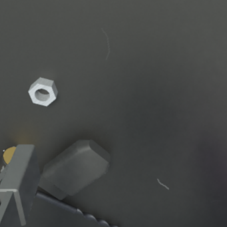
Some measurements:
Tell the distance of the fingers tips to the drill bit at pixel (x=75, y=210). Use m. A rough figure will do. 0.14 metres
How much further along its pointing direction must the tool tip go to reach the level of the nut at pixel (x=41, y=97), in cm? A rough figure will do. 7 centimetres
